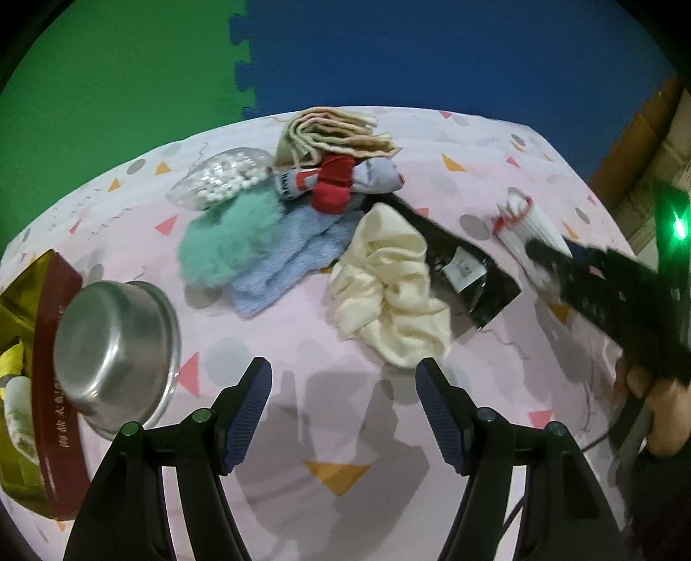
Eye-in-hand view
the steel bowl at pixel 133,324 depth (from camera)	5 inches.
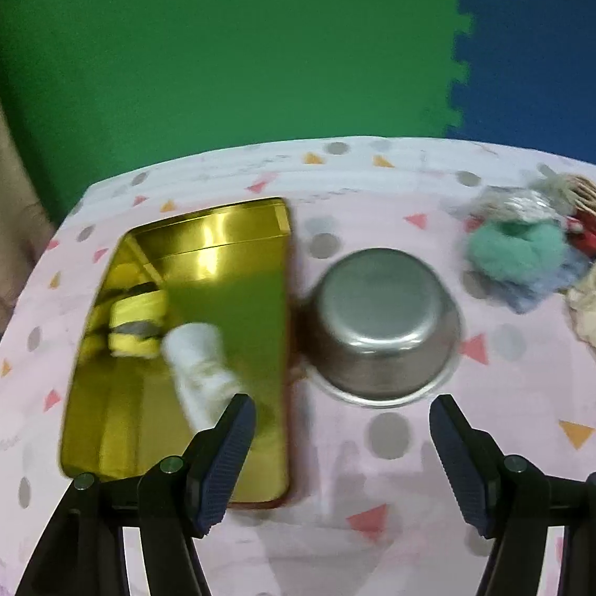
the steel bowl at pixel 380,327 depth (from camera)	8 inches.
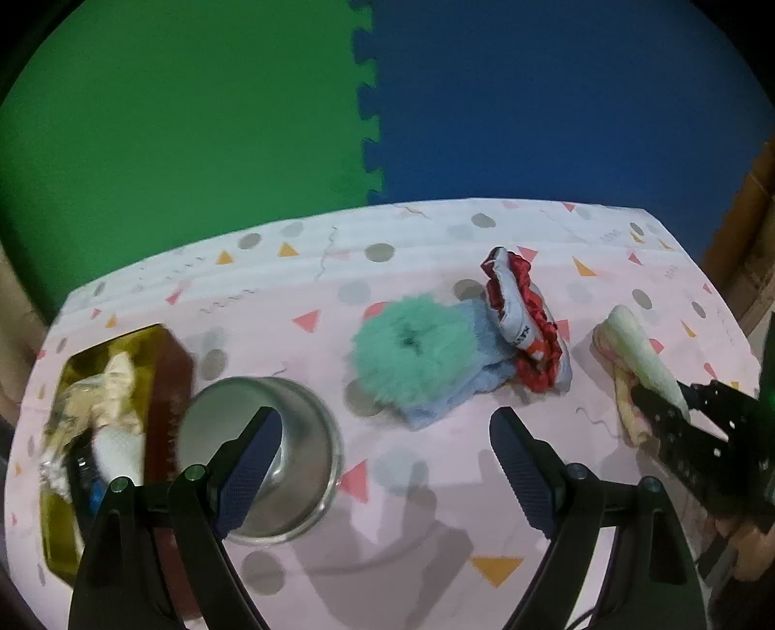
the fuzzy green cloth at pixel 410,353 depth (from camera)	7 inches.
